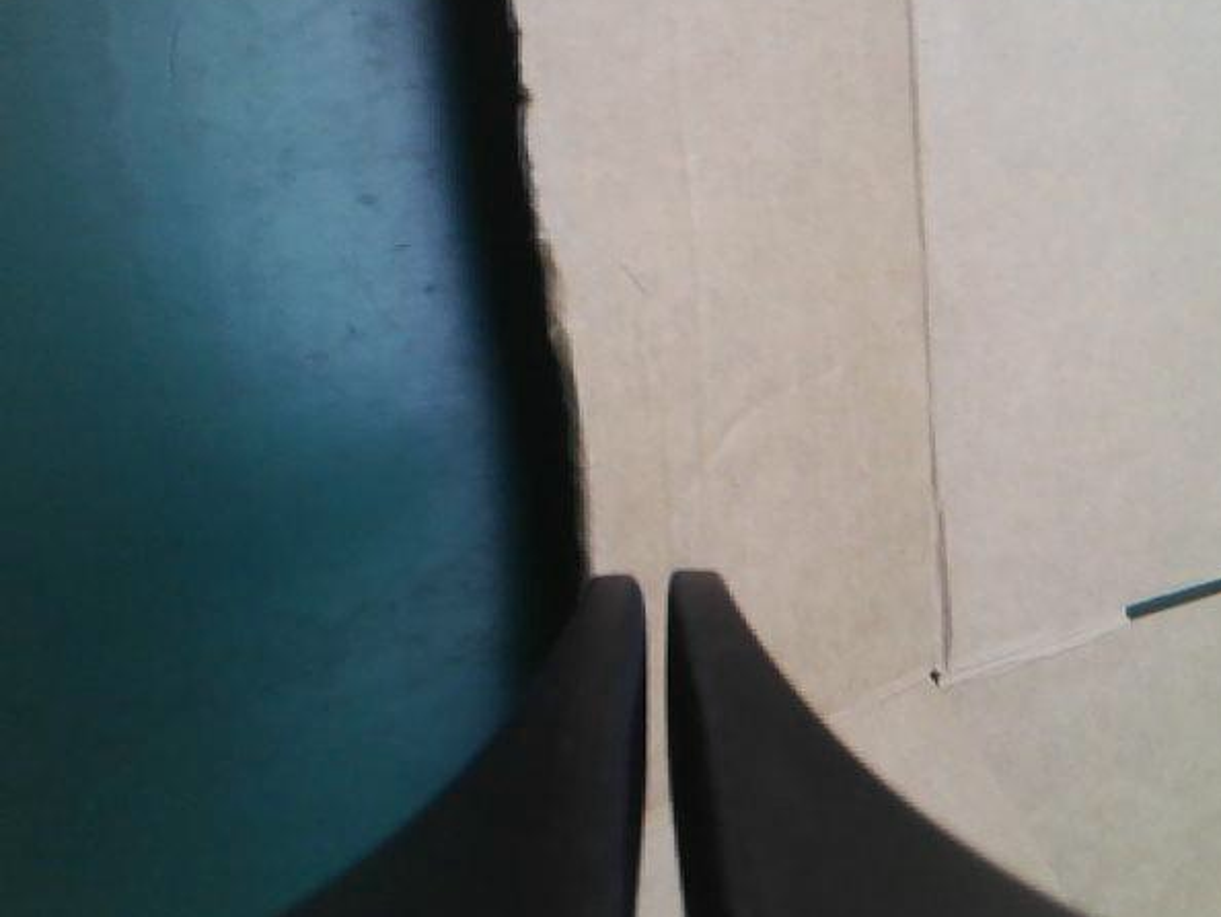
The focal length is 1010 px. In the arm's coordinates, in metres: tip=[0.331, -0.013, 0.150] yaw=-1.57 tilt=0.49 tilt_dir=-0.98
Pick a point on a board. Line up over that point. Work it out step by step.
Board: at (782, 249)
Spot straight below the gripper: (480, 511)
Error right in the picture: about 0.068 m
Error up in the picture: about 0.049 m
Picture right, in the arm's axes = (cos(yaw), sin(yaw)) = (cos(-1.57), sin(-1.57)) = (0.001, -1.000)
Picture up, in the arm's axes = (-sin(yaw), cos(yaw)) = (1.000, 0.001)
Move = error right * picture right + error up * picture up = 0.068 * (0.001, -1.000) + 0.049 * (1.000, 0.001) = (0.049, -0.068) m
Target = tip + move = (0.331, -0.013) + (0.049, -0.068) = (0.380, -0.081) m
Distance to move = sqrt(0.049^2 + (-0.068)^2) = 0.084 m
Already lined up (within 0.02 m)? 0.084 >= 0.02, so no
